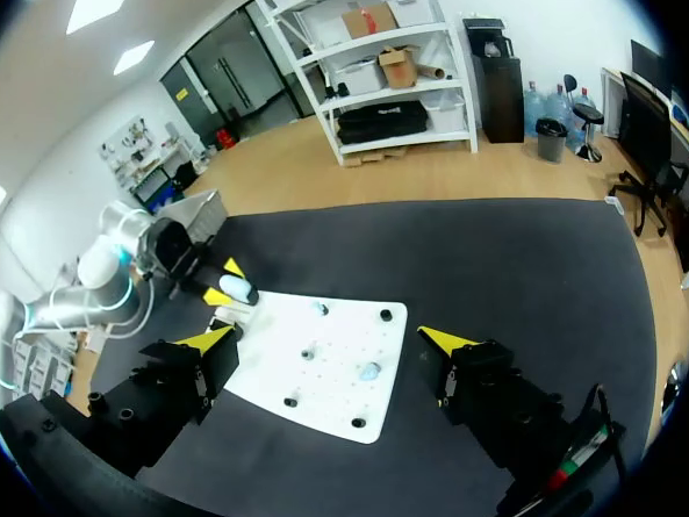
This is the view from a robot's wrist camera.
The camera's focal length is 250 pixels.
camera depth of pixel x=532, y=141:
1.426 m
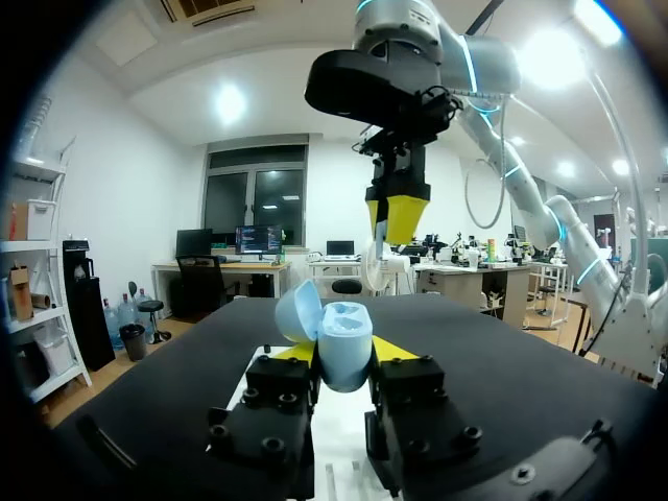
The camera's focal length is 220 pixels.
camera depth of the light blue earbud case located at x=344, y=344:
0.092 m
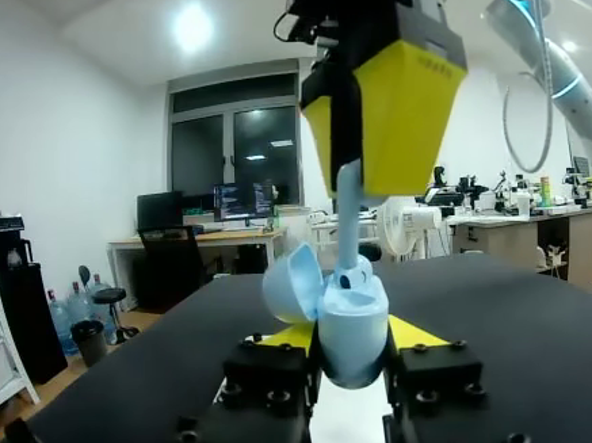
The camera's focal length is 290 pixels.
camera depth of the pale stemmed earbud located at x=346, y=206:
0.083 m
